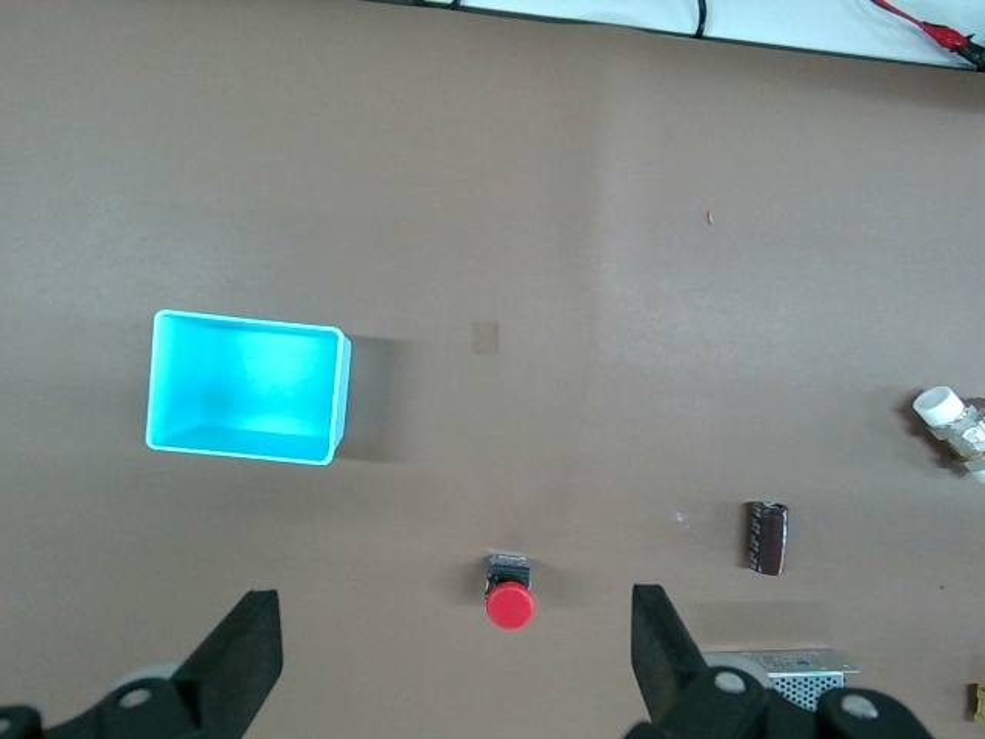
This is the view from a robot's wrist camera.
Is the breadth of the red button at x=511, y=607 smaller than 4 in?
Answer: Yes
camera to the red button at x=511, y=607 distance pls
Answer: Around 18.9 in
